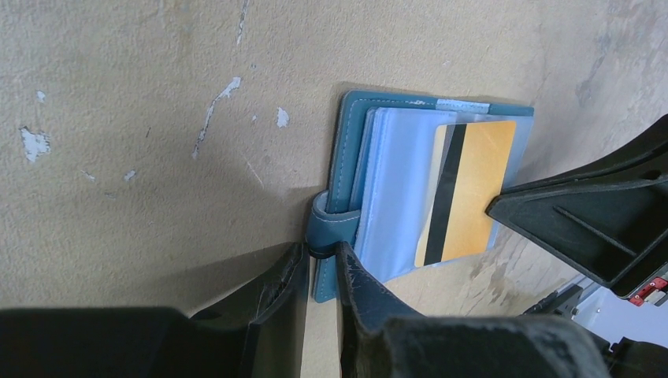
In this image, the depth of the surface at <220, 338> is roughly 4.1 cm.
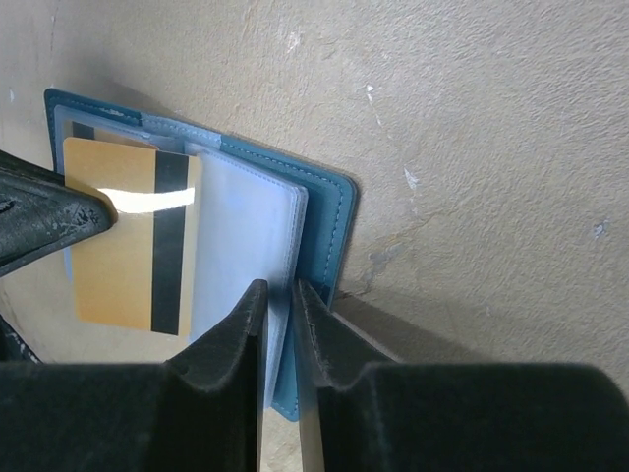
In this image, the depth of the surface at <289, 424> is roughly 18.0 cm.
